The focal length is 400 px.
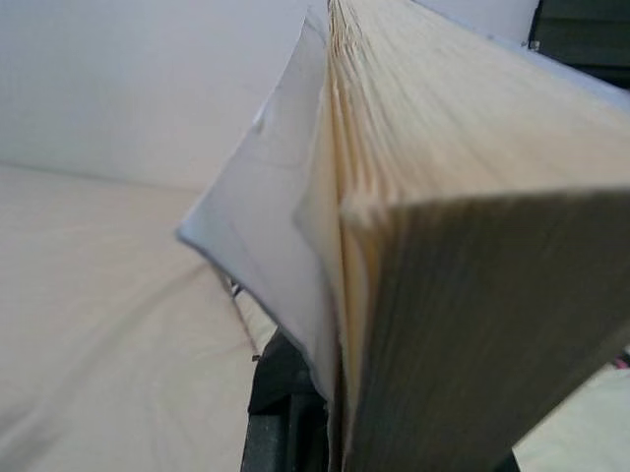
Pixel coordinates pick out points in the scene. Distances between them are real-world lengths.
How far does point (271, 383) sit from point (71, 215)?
904 mm

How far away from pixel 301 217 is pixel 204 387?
1.379ft

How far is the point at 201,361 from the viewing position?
0.465m

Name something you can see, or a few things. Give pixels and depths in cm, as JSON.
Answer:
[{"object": "page block", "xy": [463, 226], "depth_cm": 4.6}]

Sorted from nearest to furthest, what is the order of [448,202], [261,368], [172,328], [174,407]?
[448,202] < [261,368] < [174,407] < [172,328]

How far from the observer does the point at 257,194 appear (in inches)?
2.66

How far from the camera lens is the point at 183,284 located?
0.612 m

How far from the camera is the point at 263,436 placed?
0.207ft

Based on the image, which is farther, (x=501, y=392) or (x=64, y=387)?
(x=64, y=387)

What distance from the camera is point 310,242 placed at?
63mm

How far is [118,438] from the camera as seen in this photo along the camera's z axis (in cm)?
36.7

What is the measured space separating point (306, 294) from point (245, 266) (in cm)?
1.0

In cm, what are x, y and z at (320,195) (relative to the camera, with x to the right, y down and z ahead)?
(0.1, -0.6, 6.1)

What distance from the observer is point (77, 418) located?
0.382 meters

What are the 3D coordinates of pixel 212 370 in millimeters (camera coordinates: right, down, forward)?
(-114, 157, 455)

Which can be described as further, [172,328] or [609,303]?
[172,328]

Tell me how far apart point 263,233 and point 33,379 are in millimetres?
483

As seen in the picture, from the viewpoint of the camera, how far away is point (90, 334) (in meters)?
0.492
